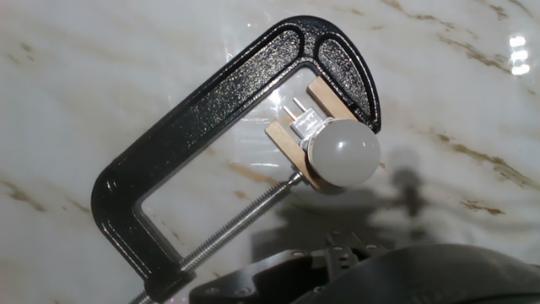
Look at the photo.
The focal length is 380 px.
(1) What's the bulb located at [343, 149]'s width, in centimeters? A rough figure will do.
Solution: To grasp the bulb located at [343, 149], the gripper must open about 5 cm.
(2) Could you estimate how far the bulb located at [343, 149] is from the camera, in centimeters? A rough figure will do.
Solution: In this image, the depth of the bulb located at [343, 149] is roughly 26 cm.
